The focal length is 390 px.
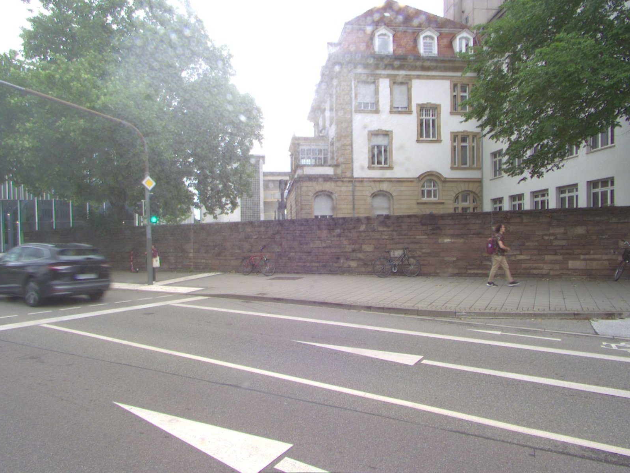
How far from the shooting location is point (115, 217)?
21089mm

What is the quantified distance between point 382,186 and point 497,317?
23655mm

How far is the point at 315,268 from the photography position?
53.0 ft

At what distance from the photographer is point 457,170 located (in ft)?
105

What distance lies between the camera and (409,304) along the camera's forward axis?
9.36 metres

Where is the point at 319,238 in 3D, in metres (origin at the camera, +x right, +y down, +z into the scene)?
(0.20, 0.09, 16.08)

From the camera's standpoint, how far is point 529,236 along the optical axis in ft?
43.8

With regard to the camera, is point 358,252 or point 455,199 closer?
point 358,252

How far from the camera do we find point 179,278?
1617 cm

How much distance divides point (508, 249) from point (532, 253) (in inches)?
98.2

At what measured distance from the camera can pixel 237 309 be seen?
30.3ft

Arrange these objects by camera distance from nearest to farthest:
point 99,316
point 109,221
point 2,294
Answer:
point 99,316
point 2,294
point 109,221

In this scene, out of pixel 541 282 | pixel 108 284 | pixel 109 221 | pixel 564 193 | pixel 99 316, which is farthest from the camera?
pixel 564 193

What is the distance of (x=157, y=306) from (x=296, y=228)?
7.75 metres

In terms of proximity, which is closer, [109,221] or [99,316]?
[99,316]

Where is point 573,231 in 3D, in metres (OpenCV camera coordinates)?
(8.44, -0.15, 12.89)

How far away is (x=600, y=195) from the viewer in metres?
21.3

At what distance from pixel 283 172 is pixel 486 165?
111 feet

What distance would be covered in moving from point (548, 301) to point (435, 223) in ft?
17.9

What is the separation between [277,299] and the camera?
10.5 m

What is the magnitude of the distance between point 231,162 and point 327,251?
11.6 metres

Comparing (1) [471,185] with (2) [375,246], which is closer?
(2) [375,246]

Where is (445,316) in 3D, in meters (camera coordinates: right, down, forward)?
(2.83, 1.67, 8.44)
